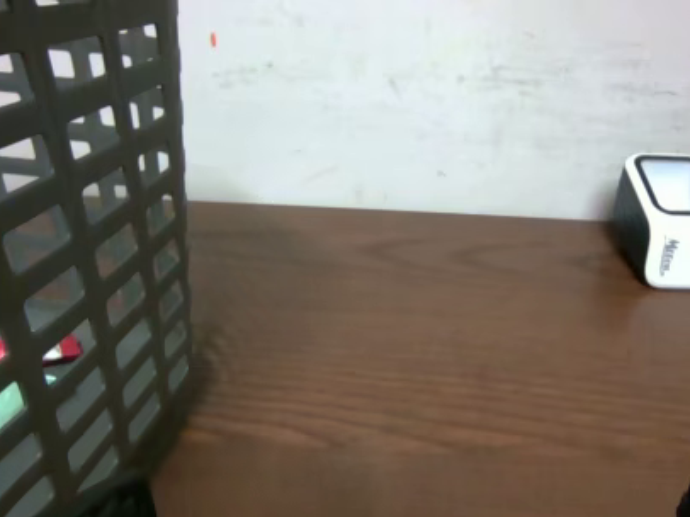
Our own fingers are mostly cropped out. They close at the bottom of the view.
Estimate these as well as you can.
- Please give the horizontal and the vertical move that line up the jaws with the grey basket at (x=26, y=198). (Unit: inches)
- 4.6 inches left, then 1.2 inches up.
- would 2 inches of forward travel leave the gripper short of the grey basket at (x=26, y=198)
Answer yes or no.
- Yes.
